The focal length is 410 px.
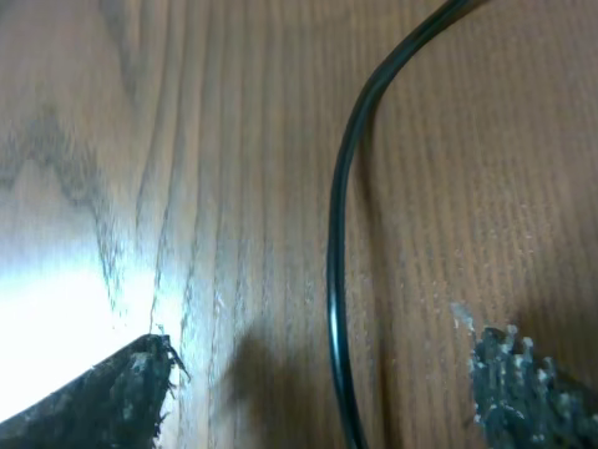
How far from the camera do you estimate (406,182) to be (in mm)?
130

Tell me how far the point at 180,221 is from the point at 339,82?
72mm

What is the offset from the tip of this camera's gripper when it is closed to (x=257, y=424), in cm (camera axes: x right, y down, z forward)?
(-1.4, 2.3, 2.1)

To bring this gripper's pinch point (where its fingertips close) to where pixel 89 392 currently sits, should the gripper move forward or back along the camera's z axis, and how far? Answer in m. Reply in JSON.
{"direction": "back", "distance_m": 0.023}

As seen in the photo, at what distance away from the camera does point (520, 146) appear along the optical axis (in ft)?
0.43

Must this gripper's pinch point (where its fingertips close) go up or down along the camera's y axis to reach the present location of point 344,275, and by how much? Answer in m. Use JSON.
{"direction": "up", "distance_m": 0.020}

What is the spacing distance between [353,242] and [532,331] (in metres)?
0.06

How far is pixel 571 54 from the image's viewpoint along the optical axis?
13.8 cm

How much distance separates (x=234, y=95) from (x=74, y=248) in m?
0.07

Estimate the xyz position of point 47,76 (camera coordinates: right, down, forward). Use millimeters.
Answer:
(-90, -53, 146)

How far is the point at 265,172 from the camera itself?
0.437 ft

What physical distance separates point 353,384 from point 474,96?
10.2 cm

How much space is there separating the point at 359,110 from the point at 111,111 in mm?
86

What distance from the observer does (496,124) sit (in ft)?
0.44

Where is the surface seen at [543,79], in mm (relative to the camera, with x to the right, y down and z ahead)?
(85, -50, 136)

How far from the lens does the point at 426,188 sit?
0.13m

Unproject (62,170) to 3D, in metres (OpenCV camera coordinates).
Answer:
(-0.079, -0.018, 0.137)

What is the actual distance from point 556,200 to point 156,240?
0.13 m

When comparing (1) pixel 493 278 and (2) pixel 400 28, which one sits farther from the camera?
(2) pixel 400 28

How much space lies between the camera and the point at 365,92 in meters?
0.14

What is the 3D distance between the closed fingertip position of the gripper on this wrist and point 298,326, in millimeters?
27

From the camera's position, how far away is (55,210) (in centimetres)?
13.4

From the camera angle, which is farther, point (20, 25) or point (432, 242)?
point (20, 25)

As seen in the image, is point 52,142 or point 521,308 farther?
point 52,142

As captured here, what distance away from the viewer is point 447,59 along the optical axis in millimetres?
140
